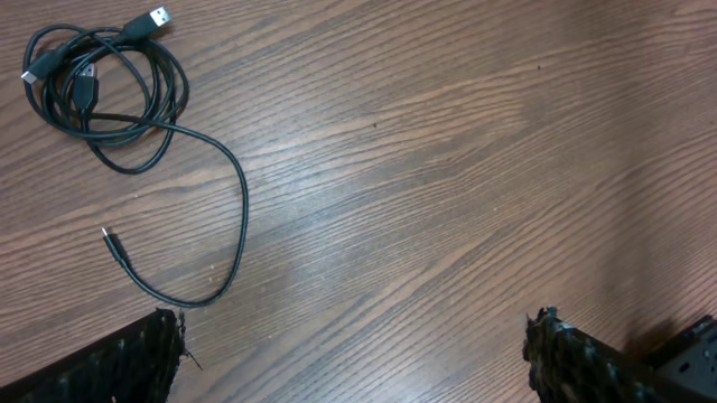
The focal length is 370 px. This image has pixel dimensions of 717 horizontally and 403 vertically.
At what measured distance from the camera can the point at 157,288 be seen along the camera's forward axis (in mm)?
305

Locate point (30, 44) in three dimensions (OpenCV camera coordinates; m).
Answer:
(-0.261, -0.126, 0.287)

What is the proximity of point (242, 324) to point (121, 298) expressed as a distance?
10.0cm

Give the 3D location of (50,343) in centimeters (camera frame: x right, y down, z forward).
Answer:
(-24.3, 11.1, 28.3)

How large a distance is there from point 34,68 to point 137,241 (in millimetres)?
150

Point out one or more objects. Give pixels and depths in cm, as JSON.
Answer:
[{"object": "thin pin plug", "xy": [106, 234], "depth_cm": 29.7}, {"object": "flat metal USB plug", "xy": [160, 18], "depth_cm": 30.6}]

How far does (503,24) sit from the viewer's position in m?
0.415

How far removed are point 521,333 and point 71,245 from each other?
1.401 feet

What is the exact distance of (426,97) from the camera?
1.255 feet

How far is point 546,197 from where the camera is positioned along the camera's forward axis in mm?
405

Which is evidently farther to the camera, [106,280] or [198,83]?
[198,83]

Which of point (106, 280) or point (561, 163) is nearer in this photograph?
point (106, 280)

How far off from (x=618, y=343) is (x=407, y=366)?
0.256m

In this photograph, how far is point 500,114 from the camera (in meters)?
0.402

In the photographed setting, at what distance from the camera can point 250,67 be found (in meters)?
0.342

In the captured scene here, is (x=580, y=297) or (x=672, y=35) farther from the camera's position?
(x=672, y=35)

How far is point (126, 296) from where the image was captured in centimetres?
29.9

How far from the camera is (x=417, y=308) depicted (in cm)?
35.7
